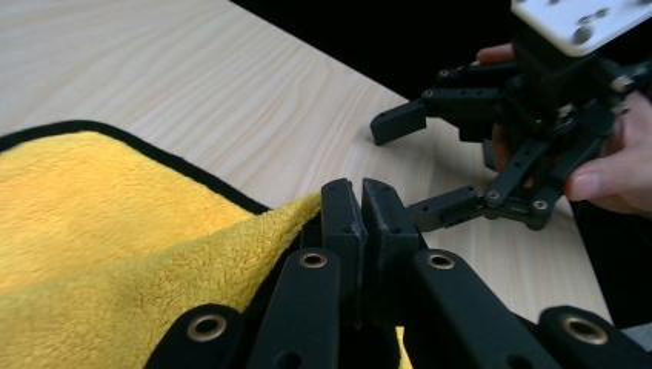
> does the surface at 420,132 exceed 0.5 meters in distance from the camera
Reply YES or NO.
NO
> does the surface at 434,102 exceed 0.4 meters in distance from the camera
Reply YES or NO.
NO
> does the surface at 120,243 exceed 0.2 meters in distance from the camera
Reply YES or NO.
NO
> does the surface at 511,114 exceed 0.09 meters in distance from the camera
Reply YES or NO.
YES
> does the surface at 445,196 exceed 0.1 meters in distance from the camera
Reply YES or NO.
YES
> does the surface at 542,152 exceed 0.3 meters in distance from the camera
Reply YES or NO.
NO
